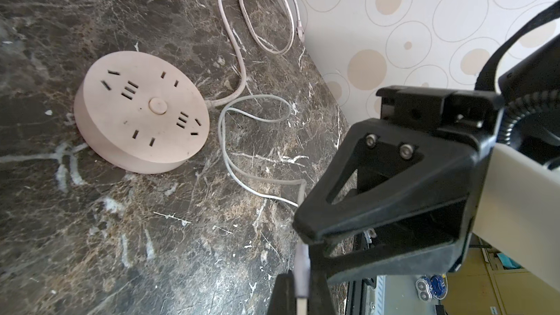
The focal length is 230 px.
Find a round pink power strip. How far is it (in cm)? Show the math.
Position in the image: (141, 113)
Endpoints: (117, 165), (168, 62)
Apparent size = √((168 - 117)² + (165 - 62)²) = 115 px
True size ≈ 10.2 cm
Depth = focal length · true size / apparent size = 230 · 10.2 / 115 = 20.4 cm
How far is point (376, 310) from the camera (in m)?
0.440
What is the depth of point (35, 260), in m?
0.143
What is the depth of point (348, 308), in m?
0.378
